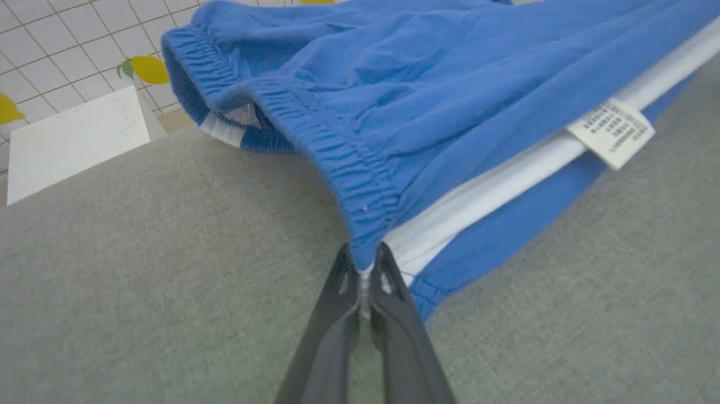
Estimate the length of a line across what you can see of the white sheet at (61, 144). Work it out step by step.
Real size ≈ 25.1 cm
Opposite edges: (8, 169), (148, 106)
Size in pixels = √((148 − 8)² + (169 − 106)²) = 154 px
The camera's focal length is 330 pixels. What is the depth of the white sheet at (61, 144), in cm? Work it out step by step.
Distance from the camera = focal length × real size / size in pixels = 330 × 25.1 / 154 = 53.8 cm
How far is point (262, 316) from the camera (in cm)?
12.7
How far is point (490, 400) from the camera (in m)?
0.108
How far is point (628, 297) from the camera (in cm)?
12.3
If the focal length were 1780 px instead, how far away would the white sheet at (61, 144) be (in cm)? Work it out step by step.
Distance from the camera = focal length × real size / size in pixels = 1780 × 25.1 / 154 = 290.1 cm
